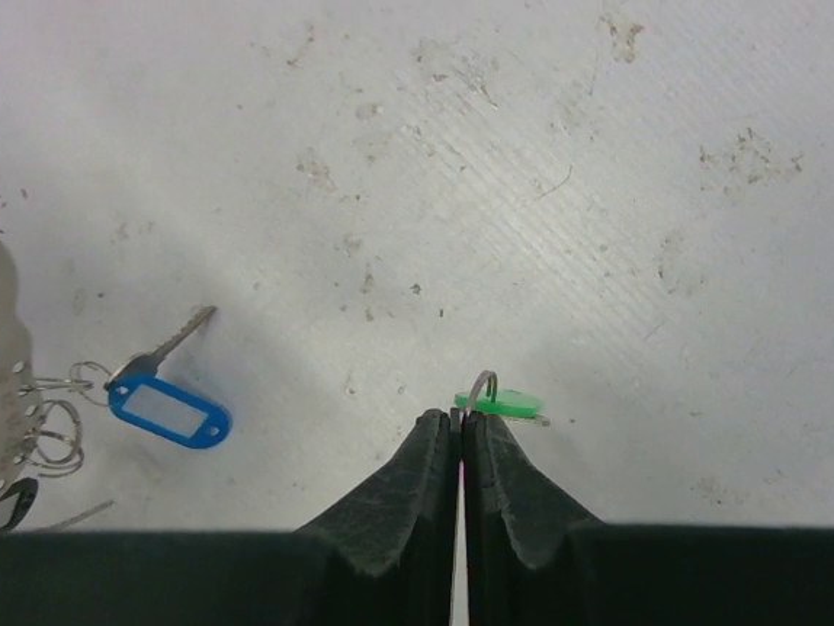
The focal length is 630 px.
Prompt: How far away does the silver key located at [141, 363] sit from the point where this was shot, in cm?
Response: 27 centimetres, roughly.

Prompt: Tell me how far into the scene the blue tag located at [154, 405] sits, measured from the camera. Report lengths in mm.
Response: Roughly 257 millimetres from the viewpoint.

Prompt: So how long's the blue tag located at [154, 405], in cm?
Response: Roughly 5 centimetres.

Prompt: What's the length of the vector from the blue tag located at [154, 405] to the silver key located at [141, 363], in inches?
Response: 1 inch or so.

